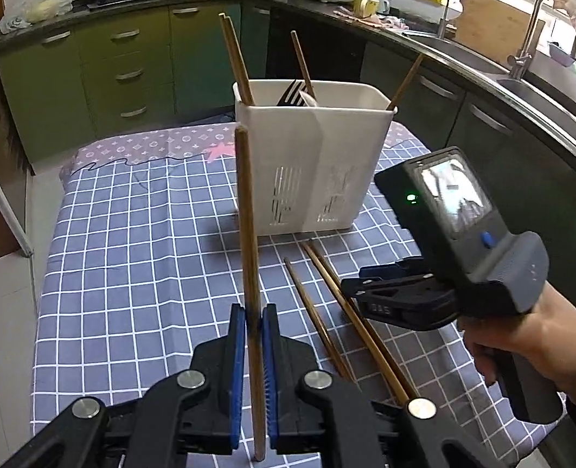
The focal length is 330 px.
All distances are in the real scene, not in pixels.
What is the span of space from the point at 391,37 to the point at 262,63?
0.844m

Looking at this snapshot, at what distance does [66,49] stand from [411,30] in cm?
151.2

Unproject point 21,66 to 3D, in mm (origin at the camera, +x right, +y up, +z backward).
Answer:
(-1204, 786, -1022)

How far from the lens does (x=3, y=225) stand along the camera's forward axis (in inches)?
38.71

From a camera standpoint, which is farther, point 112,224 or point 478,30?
point 478,30

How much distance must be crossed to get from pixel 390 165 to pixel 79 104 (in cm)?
158.1

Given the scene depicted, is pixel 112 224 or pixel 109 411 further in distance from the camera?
pixel 112 224

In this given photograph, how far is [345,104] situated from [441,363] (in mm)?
278

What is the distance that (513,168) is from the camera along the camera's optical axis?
0.729m

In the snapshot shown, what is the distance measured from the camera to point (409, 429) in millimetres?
65

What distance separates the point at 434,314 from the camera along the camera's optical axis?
0.611 ft

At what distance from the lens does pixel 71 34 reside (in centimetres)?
108.8

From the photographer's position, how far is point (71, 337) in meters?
0.255

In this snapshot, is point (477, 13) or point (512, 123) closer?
point (512, 123)

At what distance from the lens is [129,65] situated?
138.4 centimetres

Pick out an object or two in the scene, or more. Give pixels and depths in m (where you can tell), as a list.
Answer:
- checked tablecloth [125, 257]: 0.328 m
- brown wooden chopstick [247, 215]: 0.119 m
- sink [538, 98]
- white slotted utensil holder [308, 160]: 0.303 m

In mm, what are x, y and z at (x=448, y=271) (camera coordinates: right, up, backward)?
(97, -22, -184)

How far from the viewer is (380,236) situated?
39.4 centimetres
